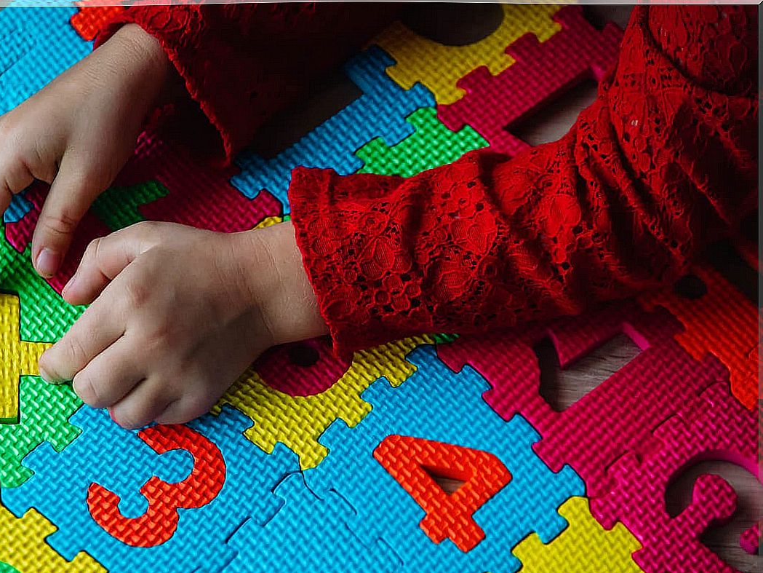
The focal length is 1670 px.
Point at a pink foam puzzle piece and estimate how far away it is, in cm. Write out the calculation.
Pixel: (601, 406)
Endpoints: (438, 354), (725, 378)
Size in the image = √((725 − 438)² + (378 − 354)²) = 288 px
Actual size ≈ 12.7 cm
Depth = focal length × actual size ÷ size in the image = 1670 × 12.7 ÷ 288 = 73.6 cm
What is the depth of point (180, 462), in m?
0.72
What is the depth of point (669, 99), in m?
0.69
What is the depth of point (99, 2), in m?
0.81
